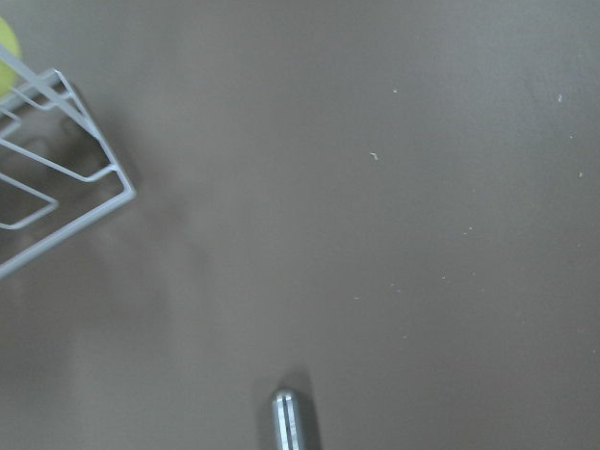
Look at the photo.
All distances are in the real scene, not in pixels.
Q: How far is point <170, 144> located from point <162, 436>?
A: 23.9 centimeters
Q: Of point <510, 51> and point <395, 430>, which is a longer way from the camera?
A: point <510, 51>
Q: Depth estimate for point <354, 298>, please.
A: 36.5 centimeters
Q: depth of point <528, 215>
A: 37.8 centimeters
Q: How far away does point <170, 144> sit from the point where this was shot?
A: 38.9 centimeters
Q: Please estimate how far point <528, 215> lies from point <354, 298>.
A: 16.3 centimeters
